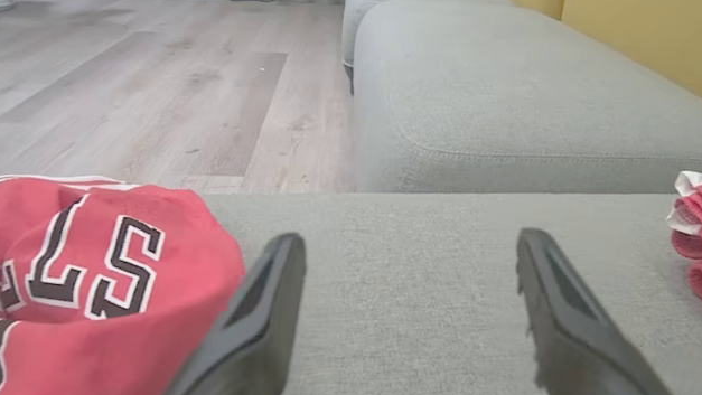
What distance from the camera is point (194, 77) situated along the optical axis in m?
2.06

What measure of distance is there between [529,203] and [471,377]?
8.69 inches

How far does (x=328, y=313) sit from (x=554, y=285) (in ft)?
0.78

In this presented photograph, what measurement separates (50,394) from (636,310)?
0.963ft

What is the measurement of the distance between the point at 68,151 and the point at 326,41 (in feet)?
5.00

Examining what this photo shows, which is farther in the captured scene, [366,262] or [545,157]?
[545,157]

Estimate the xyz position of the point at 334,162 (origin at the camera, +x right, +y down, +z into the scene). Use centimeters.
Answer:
(-4.1, -9.0, 142.7)

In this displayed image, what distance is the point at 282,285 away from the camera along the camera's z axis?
0.09m

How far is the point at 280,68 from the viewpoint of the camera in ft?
7.22

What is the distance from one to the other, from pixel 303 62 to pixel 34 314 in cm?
216.8

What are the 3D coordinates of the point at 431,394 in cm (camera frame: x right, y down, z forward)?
(3.9, 9.5, 25.9)

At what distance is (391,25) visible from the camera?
1257mm

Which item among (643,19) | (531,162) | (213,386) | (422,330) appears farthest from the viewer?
(643,19)

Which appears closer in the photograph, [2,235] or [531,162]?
[2,235]

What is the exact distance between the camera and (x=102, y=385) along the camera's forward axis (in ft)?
0.62

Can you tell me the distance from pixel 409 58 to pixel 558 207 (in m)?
0.60

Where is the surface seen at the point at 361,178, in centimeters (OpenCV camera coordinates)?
(1.7, -2.9, 83.0)

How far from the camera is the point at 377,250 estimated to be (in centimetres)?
37.3

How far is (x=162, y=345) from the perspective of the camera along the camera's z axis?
21.0cm

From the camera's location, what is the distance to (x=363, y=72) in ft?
3.78

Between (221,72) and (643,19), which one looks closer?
(643,19)

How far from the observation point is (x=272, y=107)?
1.78m

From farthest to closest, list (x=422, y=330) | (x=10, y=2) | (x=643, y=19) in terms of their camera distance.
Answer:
(x=10, y=2)
(x=643, y=19)
(x=422, y=330)
